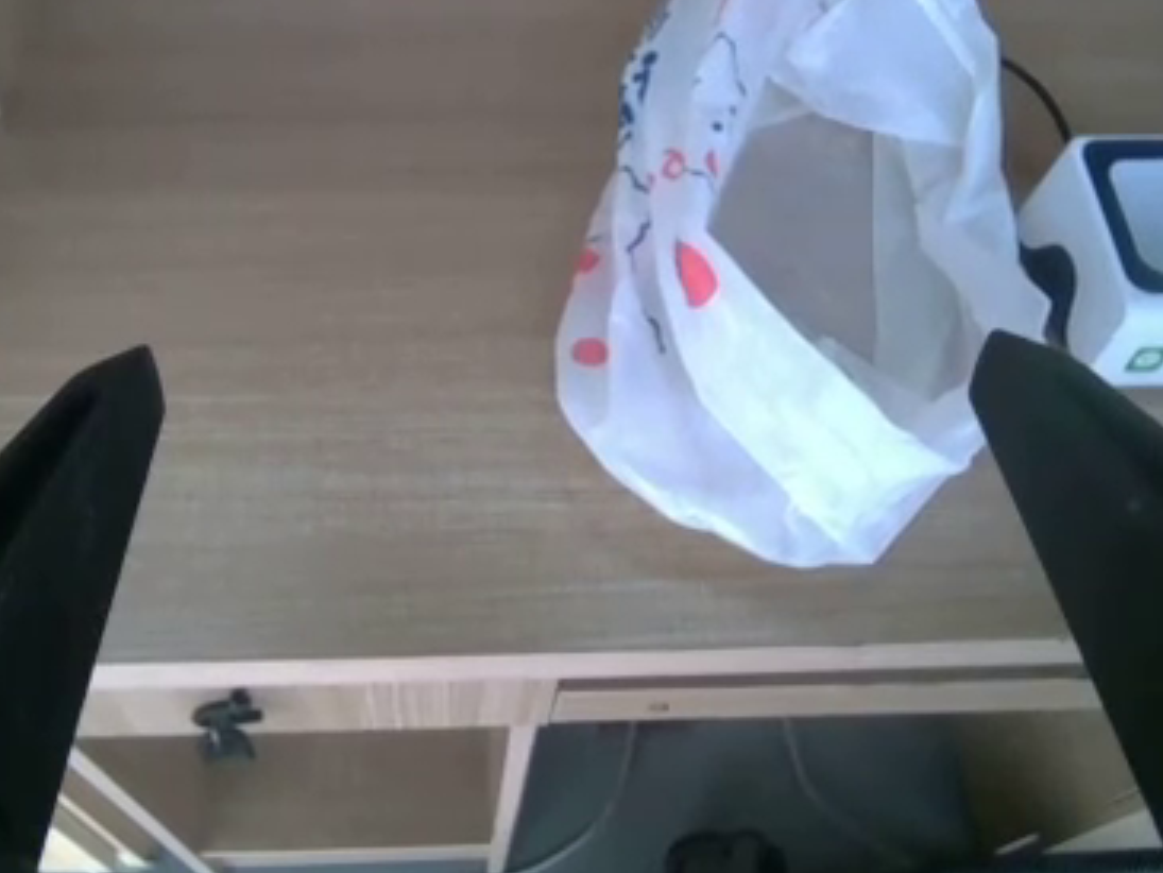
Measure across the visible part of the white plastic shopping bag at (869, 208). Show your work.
Physical span: about 19.7 cm
Endpoints: (615, 143), (1020, 247)
Span in the image = sqrt((1020 - 615)^2 + (247 - 143)^2) = 418 px
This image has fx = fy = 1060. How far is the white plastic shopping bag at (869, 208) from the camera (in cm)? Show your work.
Depth = focal length * physical span / span in the image = 1060 * 19.7 / 418 = 50.0 cm
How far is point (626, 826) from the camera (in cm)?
101.1
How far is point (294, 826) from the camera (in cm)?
91.0
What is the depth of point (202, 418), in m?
0.464
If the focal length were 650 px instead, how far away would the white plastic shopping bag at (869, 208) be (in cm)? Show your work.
Depth = focal length * physical span / span in the image = 650 * 19.7 / 418 = 30.6 cm
